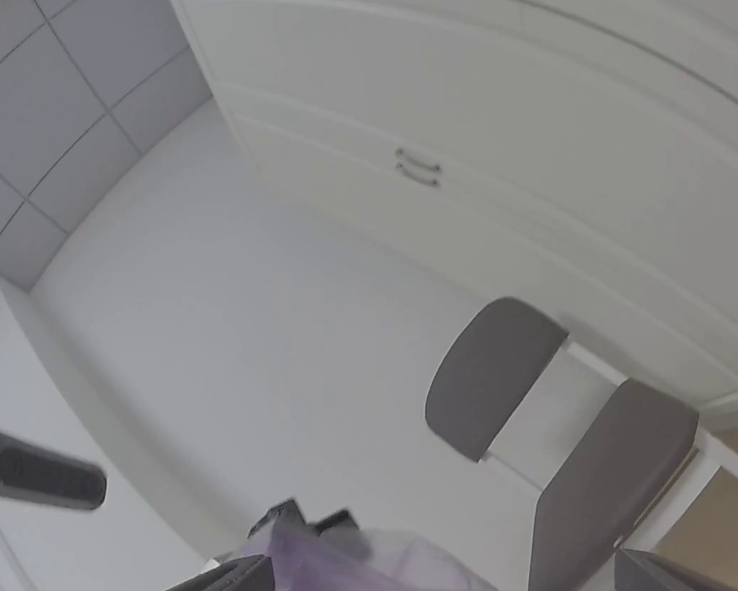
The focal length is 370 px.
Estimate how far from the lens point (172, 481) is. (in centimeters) 110.6
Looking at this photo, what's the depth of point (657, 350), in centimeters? 68.7
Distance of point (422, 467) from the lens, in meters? 1.040
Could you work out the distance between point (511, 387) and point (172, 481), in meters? 1.148
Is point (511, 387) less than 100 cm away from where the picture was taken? yes
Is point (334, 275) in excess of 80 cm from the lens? yes
